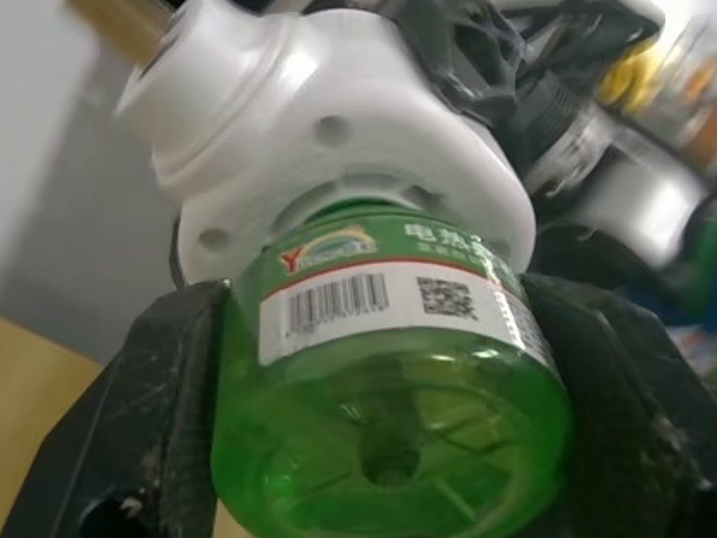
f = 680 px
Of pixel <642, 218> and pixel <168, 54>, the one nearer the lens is pixel <168, 54>.
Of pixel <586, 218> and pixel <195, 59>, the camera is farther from pixel <586, 218>.
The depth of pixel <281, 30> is 11 centimetres.
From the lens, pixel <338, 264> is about 8 centimetres away.
